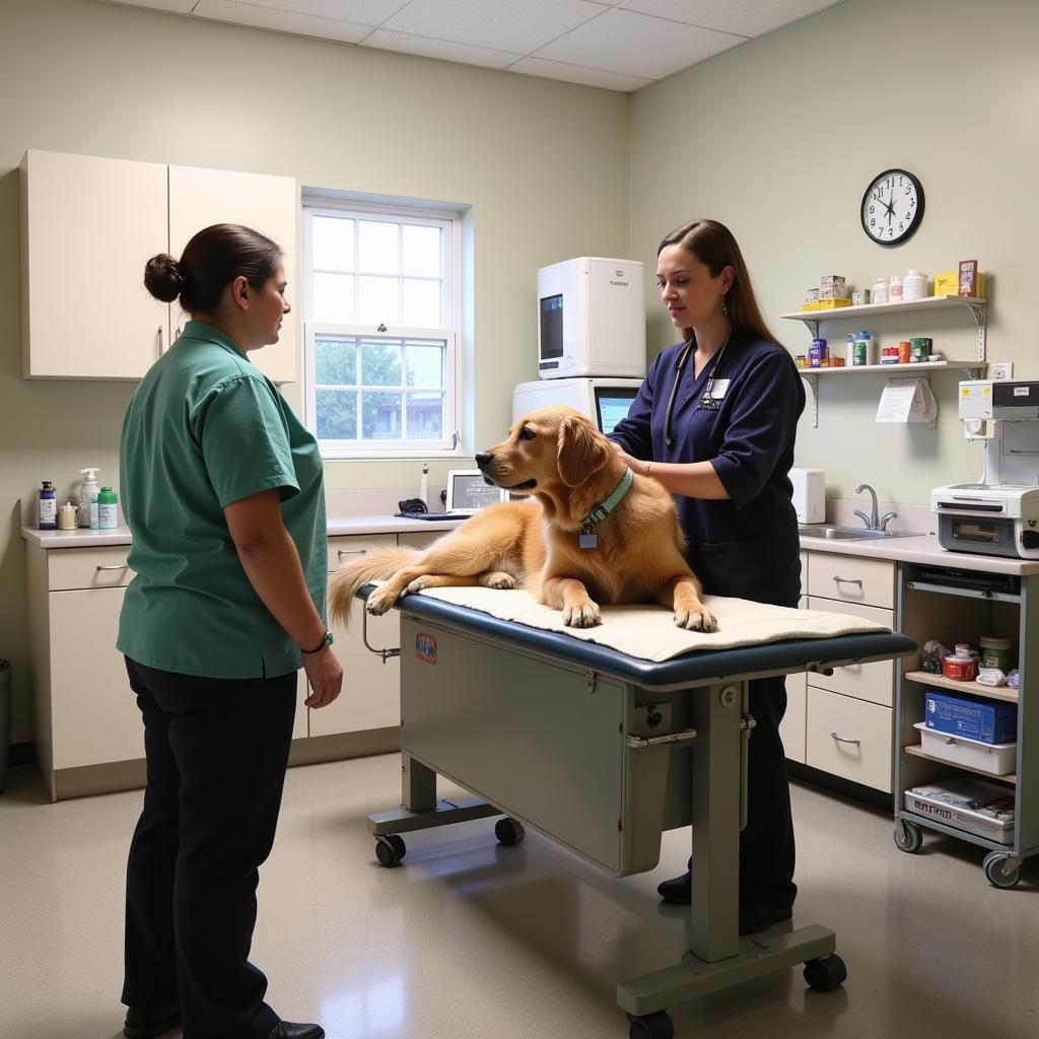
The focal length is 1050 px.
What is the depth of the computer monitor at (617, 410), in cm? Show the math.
Opposite edges: (610, 386), (610, 435)
Actual size ≈ 20.9 cm
Apparent size = 435 - 386 = 49 px
Depth = focal length * actual size / apparent size = 1050 * 20.9 / 49 = 447.9 cm
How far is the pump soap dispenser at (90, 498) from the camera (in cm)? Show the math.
Opposite edges: (91, 467), (86, 527)
Actual size ≈ 22.1 cm
Apparent size = sqrt((91 - 86)^2 + (527 - 467)^2) = 60 px
Depth = focal length * actual size / apparent size = 1050 * 22.1 / 60 = 386.8 cm
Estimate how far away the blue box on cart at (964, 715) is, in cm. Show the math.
Opposite edges: (924, 709), (1017, 727)
Actual size ≈ 26.6 cm
Apparent size = sqrt((1017 - 924)^2 + (727 - 709)^2) = 95 px
Depth = focal length * actual size / apparent size = 1050 * 26.6 / 95 = 294.0 cm
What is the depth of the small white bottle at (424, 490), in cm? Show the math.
Opposite edges: (425, 462), (425, 511)
Actual size ≈ 21.1 cm
Apparent size = 511 - 462 = 49 px
Depth = focal length * actual size / apparent size = 1050 * 21.1 / 49 = 452.1 cm
